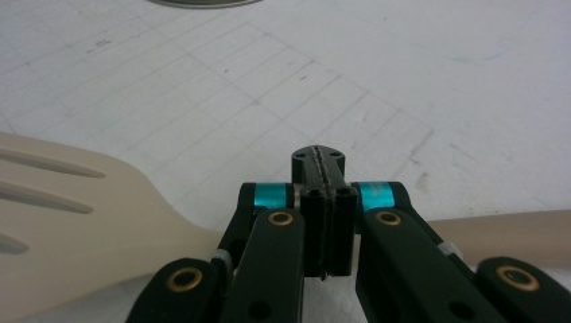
Where in the image do you see the spatula, and how far from the camera (in metres)? If something is missing from the image, reply can't see it.
(82,217), 0.10 metres

